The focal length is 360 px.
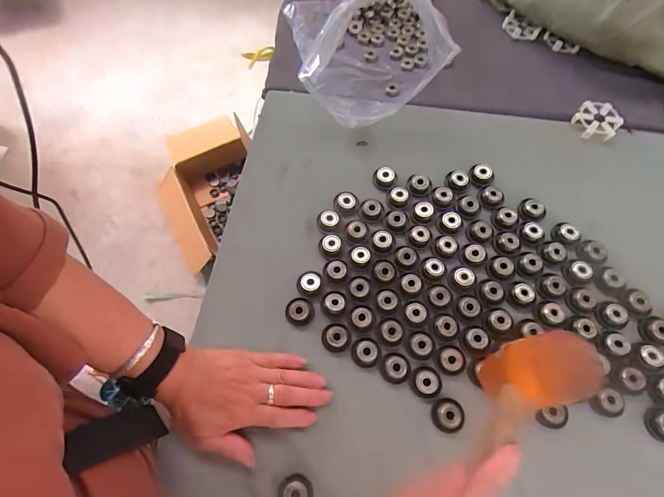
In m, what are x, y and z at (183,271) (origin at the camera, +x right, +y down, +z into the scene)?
(-0.484, 0.075, 1.170)

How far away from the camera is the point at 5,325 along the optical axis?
0.206 metres

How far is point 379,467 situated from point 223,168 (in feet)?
3.733

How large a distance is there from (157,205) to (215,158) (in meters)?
0.263

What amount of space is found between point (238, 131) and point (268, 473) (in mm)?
1083

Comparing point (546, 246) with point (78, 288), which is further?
point (546, 246)

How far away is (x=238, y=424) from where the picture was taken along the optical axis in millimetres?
341

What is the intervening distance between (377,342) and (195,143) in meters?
0.984

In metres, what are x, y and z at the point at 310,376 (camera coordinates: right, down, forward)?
(-0.022, 0.135, 0.378)

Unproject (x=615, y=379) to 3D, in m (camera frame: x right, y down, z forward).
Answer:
(0.298, 0.139, 0.379)

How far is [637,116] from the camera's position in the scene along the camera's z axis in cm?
50.0

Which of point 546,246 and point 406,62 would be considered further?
point 406,62

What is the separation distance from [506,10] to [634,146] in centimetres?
29.9

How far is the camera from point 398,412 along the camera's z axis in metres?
0.369

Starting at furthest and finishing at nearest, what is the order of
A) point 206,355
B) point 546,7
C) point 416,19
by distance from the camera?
point 416,19, point 546,7, point 206,355

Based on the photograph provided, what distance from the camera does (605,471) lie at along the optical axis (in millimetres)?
352

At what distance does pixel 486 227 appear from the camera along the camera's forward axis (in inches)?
17.32

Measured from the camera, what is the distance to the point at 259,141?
50.7 centimetres

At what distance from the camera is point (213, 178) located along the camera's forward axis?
1.282m

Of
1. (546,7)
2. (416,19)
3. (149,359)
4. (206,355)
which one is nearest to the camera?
(149,359)

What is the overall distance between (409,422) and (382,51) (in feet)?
1.719

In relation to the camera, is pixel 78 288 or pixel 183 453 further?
pixel 183 453

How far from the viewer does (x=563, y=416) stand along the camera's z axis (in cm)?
35.6
